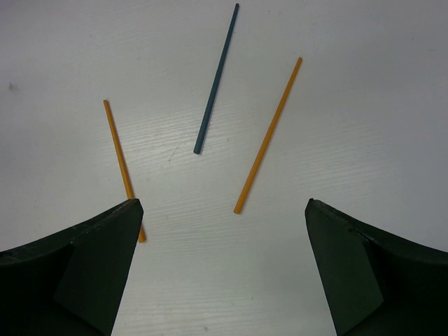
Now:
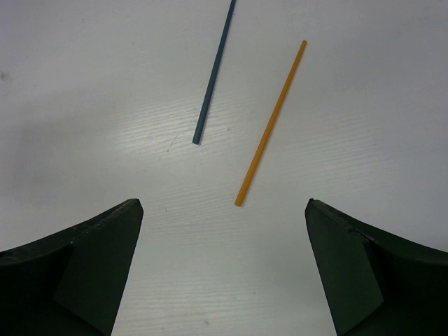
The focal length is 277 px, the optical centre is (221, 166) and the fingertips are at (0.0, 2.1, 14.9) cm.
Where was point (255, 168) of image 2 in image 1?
[254, 177]
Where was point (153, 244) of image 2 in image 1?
[154, 251]
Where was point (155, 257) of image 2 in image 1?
[155, 264]
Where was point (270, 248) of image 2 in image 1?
[269, 254]
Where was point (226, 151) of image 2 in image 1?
[226, 161]
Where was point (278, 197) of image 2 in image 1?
[277, 204]
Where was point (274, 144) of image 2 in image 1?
[272, 154]
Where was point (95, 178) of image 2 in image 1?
[98, 186]
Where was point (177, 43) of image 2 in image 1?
[180, 59]
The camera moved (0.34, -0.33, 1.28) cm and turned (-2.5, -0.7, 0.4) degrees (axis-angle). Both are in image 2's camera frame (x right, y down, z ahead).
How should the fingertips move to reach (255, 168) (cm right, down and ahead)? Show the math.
In image 1: (254, 177)
Lens distortion: small
With the camera's turn undone = (254, 177) rotated by (2.5, 0.7, -0.4) degrees = (257, 165)
Parallax in y = 165 - 168 = -3 px, too small to triangulate
Depth by eye ~ 29.2 cm
Right of the camera = (x - centre x) * depth / focal length = (255 - 221) * 29.2 / 277 = 3.6 cm
Down from the camera = (y - centre y) * depth / focal length = (168 - 166) * 29.2 / 277 = 0.2 cm
From the fingertips = (right, down, depth) - fingertips = (3.6, 0.2, 29.2) - (0.0, 2.1, 14.9) = (3.6, -1.9, 14.3) cm
Between the fingers? no
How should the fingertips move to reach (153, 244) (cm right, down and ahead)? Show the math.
In image 1: (154, 251)
Lens distortion: small
With the camera's turn undone = (154, 251) rotated by (2.5, 0.7, -0.4) degrees = (159, 238)
Parallax in x = 159 - 153 = 6 px, too small to triangulate
Depth by eye ~ 31.5 cm
Right of the camera = (x - centre x) * depth / focal length = (153 - 221) * 31.5 / 277 = -7.7 cm
Down from the camera = (y - centre y) * depth / focal length = (244 - 166) * 31.5 / 277 = 8.9 cm
From the fingertips = (right, down, depth) - fingertips = (-7.7, 8.9, 31.5) - (0.0, 2.1, 14.9) = (-7.7, 6.8, 16.6) cm
Between the fingers? no
